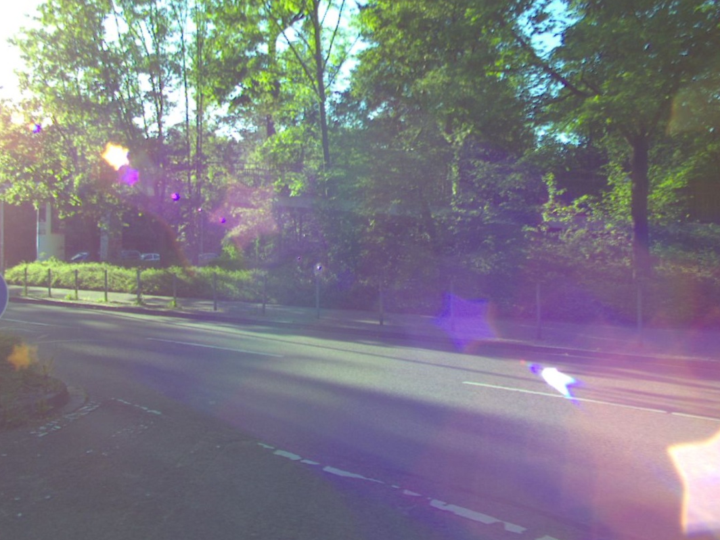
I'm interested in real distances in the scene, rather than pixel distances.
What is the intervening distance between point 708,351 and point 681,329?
2590mm

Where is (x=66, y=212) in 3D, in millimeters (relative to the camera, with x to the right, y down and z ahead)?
(-12610, -2403, 27559)

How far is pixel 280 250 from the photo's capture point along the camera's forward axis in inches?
1359

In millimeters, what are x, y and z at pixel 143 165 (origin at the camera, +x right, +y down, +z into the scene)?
(-7432, -3475, 22235)

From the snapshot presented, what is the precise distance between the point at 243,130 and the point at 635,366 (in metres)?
15.6

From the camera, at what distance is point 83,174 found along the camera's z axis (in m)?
23.5

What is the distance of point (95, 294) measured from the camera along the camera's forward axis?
75.2ft

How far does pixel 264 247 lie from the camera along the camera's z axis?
41.7 meters

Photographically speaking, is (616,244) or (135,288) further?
(135,288)

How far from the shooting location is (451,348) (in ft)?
36.9

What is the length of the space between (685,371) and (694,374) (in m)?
0.21

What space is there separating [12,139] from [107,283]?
8.78 metres

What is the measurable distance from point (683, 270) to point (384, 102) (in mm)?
17947

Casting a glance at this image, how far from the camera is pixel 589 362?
9.94 m

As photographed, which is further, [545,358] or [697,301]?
[697,301]

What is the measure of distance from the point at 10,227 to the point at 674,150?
2105 inches

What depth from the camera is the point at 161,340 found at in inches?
441

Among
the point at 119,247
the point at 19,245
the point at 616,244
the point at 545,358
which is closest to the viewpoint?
the point at 545,358

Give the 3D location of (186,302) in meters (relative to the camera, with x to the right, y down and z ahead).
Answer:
(-5.10, 0.94, 19.38)

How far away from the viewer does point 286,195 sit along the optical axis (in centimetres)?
2704

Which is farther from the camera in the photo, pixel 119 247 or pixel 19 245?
pixel 19 245

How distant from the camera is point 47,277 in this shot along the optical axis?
26.0 metres

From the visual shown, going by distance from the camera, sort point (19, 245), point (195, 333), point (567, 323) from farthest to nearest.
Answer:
1. point (19, 245)
2. point (567, 323)
3. point (195, 333)
